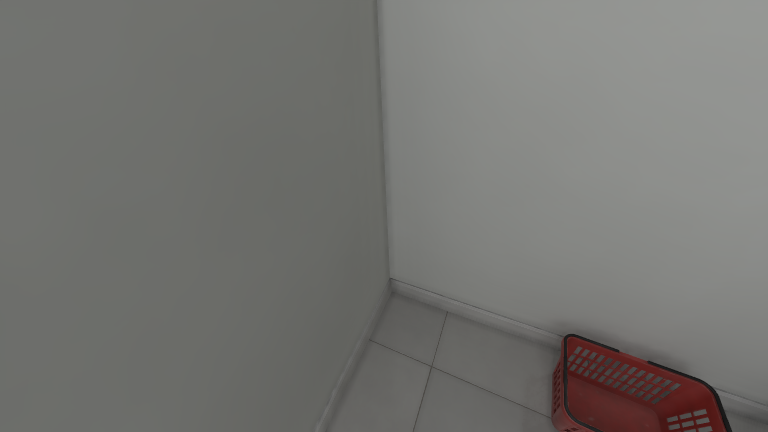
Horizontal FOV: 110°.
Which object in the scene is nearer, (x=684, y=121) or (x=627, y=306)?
(x=684, y=121)

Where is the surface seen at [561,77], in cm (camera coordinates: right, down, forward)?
(39.7, -30.9, 60.8)

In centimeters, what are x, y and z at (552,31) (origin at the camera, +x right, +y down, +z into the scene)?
(35.1, -38.4, 56.7)

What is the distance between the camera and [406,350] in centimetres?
122.2

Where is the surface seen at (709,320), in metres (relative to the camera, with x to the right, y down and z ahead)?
(0.991, 0.318, 0.829)

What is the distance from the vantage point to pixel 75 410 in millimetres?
298

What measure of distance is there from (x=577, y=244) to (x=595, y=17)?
1.984ft

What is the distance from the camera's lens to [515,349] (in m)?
1.205

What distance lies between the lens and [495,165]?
798 mm

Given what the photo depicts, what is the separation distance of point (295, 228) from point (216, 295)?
0.194m

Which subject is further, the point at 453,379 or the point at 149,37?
the point at 453,379

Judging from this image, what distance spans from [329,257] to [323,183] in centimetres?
22.2

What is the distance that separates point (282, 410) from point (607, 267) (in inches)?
40.97

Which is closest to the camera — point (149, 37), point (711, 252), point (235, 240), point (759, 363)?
point (149, 37)

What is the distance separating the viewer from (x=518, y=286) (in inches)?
42.03

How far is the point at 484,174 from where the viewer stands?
83.0 cm

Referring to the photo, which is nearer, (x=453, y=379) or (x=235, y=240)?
(x=235, y=240)

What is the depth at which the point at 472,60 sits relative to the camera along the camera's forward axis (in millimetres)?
657

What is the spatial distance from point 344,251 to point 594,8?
2.595 feet

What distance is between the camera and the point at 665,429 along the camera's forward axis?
0.958 m

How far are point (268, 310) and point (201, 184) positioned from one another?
30.7 cm

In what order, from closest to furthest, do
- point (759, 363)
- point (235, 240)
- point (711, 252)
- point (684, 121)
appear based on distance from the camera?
point (235, 240) < point (684, 121) < point (711, 252) < point (759, 363)

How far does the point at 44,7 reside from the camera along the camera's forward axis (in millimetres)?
216
